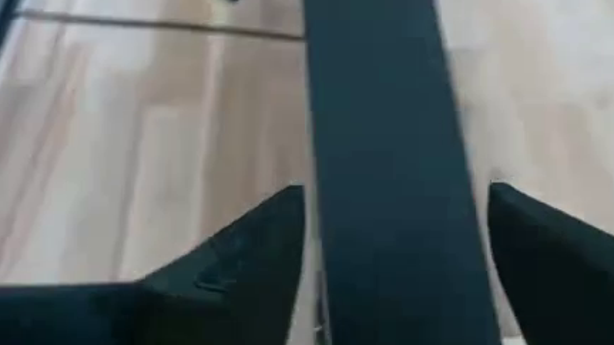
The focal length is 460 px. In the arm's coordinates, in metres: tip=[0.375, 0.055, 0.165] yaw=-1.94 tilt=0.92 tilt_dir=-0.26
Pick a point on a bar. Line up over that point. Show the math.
Bar: pixel (379, 146)
Going straight down, the gripper lands at: (401, 225)
Gap right in the image: about -0.005 m
Gap up in the image: about 0.024 m
Image right, in the arm's axes = (cos(yaw), sin(yaw)) = (cos(-1.94), sin(-1.94)) = (-0.361, -0.933)
Image up, in the arm's axes = (-sin(yaw), cos(yaw)) = (0.933, -0.361)
Move = gap right * image right + gap up * image up = -0.005 * (-0.361, -0.933) + 0.024 * (0.933, -0.361) = (0.024, -0.004) m
New position = tip + move = (0.375, 0.055) + (0.024, -0.004) = (0.399, 0.051) m
Length of the move = sqrt(0.024^2 + (-0.004)^2) = 0.024 m
Lined up before the move (within 0.02 m)? 0.024 >= 0.02, so no
